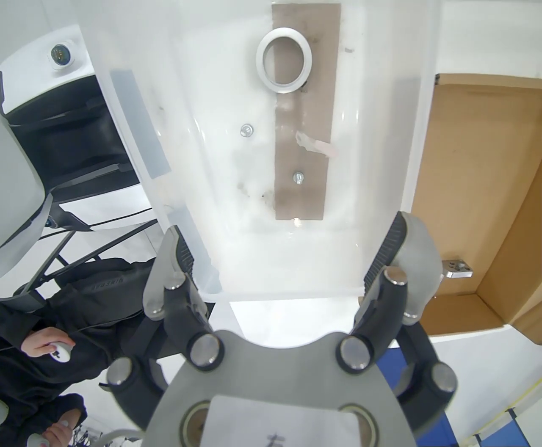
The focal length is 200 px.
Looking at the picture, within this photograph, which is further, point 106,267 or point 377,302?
point 106,267

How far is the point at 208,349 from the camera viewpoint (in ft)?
0.19

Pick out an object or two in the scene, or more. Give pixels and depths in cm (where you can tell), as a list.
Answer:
- small nut (247, 130): 21.3 cm
- clear plastic tray (204, 126)
- brown strip (301, 105): 20.2 cm
- white ring (283, 60)
- bolt (299, 178): 23.8 cm
- small metal bracket (455, 269): 28.0 cm

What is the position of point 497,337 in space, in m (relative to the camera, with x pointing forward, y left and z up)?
(1.620, -1.883, -1.068)

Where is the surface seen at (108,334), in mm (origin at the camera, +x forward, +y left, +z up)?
(705, 645, -451)

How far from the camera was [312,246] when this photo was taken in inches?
11.37

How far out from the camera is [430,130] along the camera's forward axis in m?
0.20

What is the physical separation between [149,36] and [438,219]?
37.5 centimetres

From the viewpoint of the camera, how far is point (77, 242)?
1063 mm

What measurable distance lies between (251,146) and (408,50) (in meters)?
0.17

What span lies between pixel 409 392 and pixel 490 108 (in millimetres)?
271

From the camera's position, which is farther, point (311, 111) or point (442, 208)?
point (442, 208)

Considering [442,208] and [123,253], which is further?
[123,253]

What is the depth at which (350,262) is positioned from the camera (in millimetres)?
301

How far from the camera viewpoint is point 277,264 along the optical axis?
0.30 metres

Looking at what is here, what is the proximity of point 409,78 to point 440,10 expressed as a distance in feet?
0.20

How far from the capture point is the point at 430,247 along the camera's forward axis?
89mm

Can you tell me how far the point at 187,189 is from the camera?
0.24 meters
